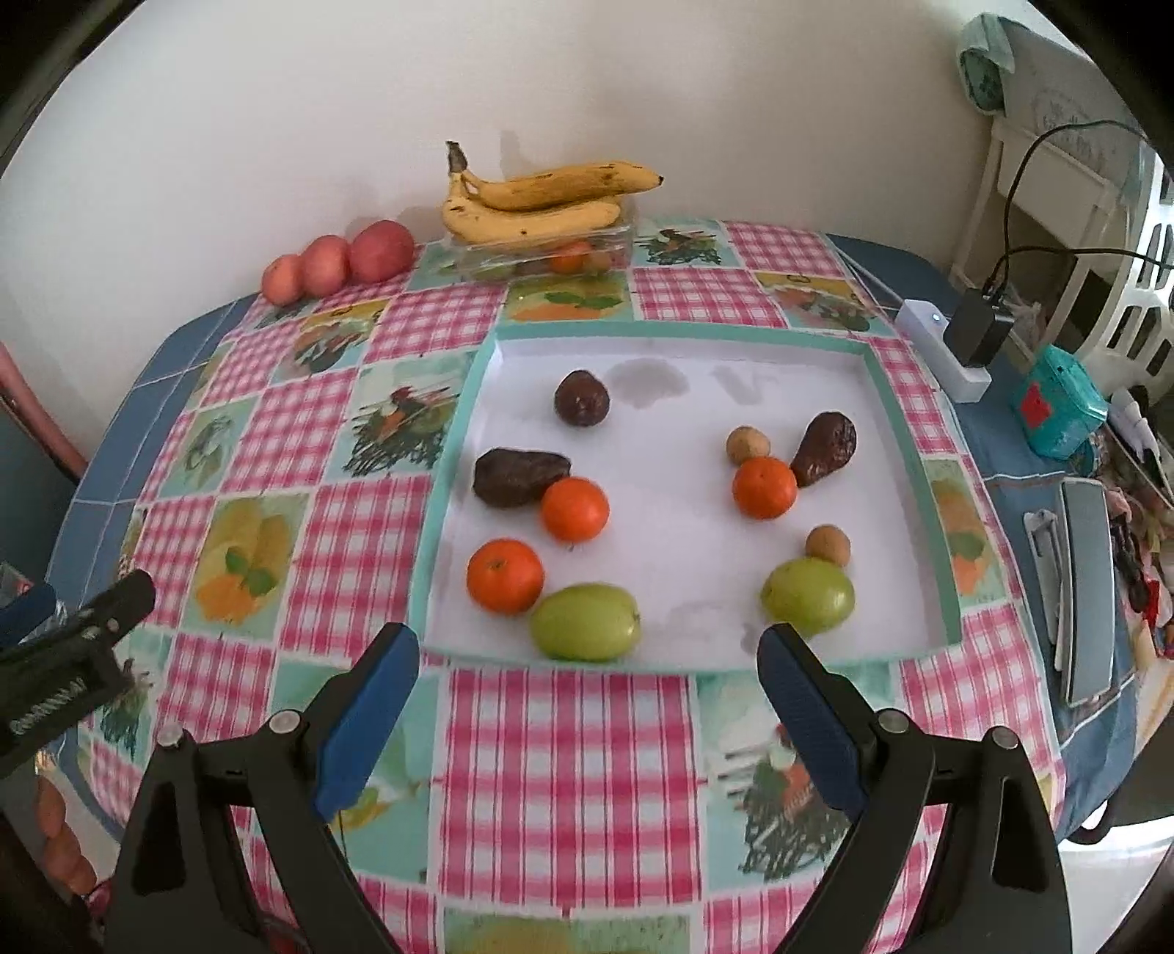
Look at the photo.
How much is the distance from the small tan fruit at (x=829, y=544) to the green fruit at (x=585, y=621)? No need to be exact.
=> Looks like 0.13 m.
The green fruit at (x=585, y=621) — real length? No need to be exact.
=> About 0.05 m.
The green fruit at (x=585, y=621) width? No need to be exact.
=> Roughly 0.04 m.
